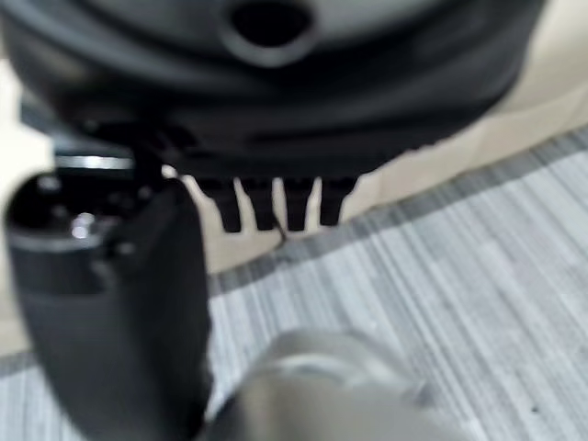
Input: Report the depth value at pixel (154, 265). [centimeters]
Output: 6.3 cm.
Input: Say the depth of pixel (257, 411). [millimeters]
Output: 87 mm.
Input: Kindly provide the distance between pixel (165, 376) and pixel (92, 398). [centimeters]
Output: 1.8 cm.
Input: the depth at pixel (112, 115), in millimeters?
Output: 51 mm.
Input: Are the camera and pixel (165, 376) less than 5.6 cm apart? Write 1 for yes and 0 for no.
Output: 0
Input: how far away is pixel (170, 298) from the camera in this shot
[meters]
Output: 0.068 m.
